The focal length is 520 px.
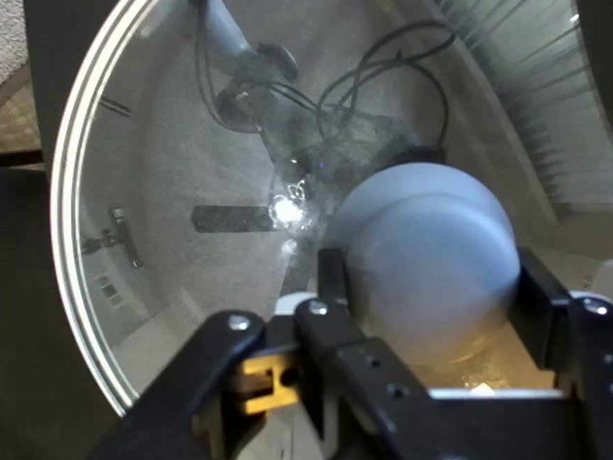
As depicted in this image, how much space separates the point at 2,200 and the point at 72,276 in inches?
18.25

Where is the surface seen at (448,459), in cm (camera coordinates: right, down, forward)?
(2.0, 3.2, 7.0)

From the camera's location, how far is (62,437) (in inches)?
25.37

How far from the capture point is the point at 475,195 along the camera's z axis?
0.512 feet

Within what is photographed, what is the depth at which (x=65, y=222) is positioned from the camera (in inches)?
7.95

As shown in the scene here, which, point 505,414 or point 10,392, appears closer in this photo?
point 505,414

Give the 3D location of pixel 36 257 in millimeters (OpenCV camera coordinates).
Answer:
(-300, 31, 593)

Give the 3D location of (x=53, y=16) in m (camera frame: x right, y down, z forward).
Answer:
(-0.116, -0.098, 0.244)

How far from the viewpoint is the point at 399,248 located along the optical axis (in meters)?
0.15

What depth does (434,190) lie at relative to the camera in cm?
15.5

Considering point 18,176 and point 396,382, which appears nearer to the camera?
point 396,382

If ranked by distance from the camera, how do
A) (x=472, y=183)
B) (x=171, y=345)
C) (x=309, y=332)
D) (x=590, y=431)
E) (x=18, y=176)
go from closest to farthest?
1. (x=590, y=431)
2. (x=309, y=332)
3. (x=472, y=183)
4. (x=171, y=345)
5. (x=18, y=176)

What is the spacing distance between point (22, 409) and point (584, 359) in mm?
704

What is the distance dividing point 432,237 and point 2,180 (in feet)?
1.96

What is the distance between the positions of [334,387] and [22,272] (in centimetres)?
60.0

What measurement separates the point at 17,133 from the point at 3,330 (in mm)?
665

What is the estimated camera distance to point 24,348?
621 mm

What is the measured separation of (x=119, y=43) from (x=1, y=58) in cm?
104.0

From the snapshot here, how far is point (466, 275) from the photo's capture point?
0.15 m

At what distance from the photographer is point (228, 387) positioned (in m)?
0.11

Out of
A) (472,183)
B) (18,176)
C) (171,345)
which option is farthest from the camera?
(18,176)

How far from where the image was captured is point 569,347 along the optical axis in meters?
0.11

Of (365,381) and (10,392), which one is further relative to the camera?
(10,392)
